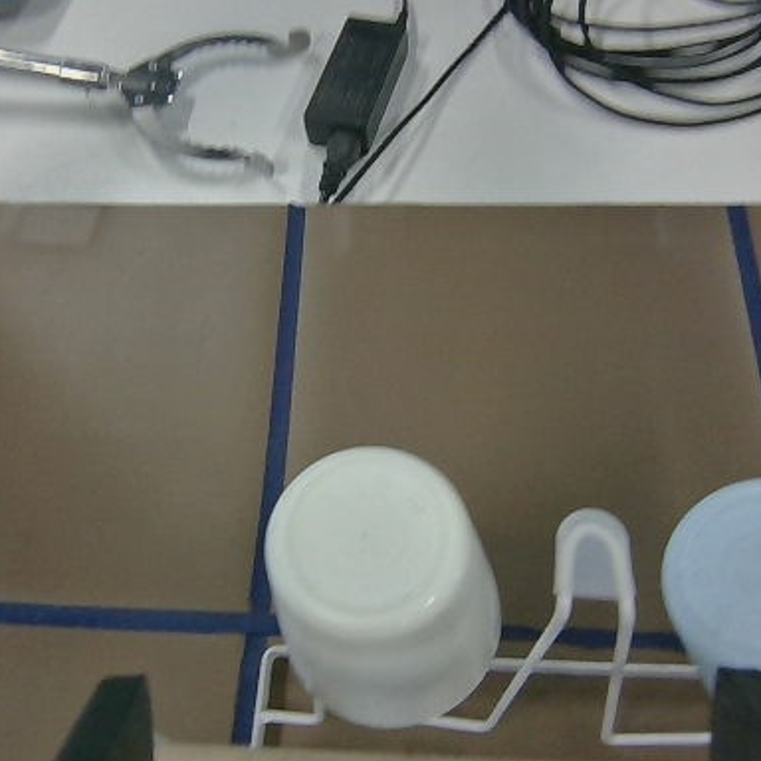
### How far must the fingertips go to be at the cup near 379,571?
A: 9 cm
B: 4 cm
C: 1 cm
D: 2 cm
A

